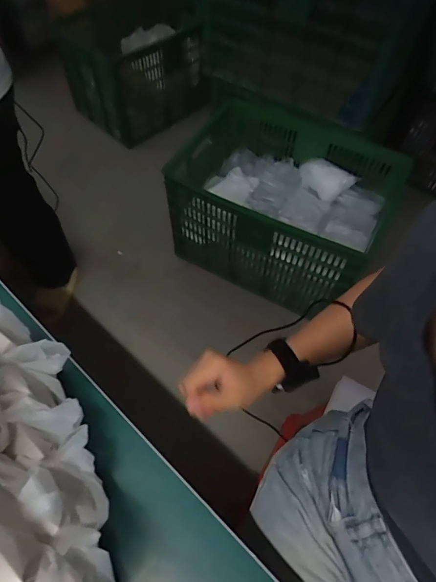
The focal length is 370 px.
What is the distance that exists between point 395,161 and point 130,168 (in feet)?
3.469

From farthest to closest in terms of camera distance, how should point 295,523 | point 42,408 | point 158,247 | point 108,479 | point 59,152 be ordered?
point 158,247 > point 59,152 > point 295,523 > point 108,479 > point 42,408

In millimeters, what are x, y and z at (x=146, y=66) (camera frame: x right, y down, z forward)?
(-304, -959, 1589)

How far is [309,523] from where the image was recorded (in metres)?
0.453

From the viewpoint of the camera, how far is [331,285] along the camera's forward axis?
3.567 feet

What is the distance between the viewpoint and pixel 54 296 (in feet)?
4.133

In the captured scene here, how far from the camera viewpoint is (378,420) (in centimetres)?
29.3

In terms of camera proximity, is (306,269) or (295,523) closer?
(295,523)

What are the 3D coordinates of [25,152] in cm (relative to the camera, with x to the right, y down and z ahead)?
(-52.2, -37.6, 101.0)

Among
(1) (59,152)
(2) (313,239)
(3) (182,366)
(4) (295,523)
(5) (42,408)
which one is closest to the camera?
(5) (42,408)

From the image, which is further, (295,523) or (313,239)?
(313,239)

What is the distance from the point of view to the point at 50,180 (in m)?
1.613

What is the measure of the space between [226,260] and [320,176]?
0.409 m

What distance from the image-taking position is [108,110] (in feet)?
5.546

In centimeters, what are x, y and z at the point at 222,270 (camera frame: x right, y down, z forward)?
(1.5, -7.4, 132.1)

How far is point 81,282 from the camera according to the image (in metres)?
1.353

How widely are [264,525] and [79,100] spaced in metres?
1.904

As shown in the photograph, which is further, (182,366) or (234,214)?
(182,366)

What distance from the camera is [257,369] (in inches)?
17.34

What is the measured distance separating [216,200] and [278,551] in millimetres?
836

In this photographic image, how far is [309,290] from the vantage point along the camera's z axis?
1.156m

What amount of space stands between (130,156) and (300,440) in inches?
56.85

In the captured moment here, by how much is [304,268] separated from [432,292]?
2.923 ft
